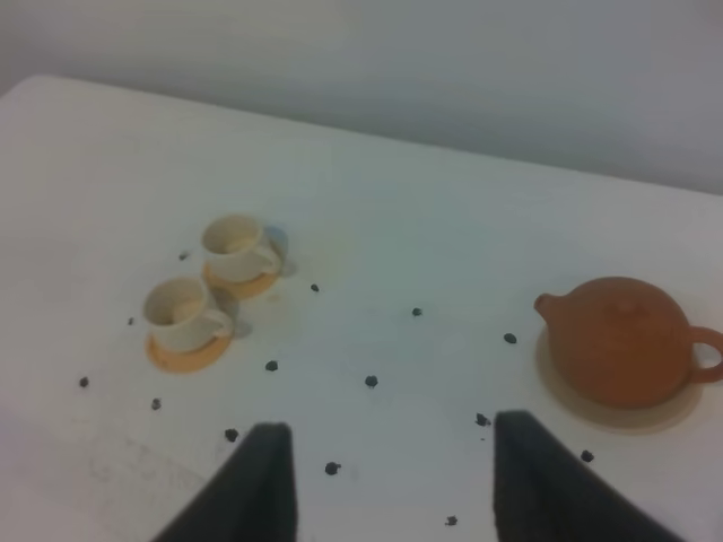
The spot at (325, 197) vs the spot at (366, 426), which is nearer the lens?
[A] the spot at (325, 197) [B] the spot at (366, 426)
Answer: [B]
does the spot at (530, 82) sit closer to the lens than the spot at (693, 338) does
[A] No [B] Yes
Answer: [A]
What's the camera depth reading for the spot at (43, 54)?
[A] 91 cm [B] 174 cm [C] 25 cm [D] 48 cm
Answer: [A]
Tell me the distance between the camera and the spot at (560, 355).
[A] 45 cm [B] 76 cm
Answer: [A]
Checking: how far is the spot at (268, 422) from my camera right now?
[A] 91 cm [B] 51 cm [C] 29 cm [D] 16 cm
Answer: [B]
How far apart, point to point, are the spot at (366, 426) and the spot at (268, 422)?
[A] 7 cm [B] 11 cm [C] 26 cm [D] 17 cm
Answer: [A]
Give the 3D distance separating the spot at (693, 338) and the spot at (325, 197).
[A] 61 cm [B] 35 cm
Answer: [B]
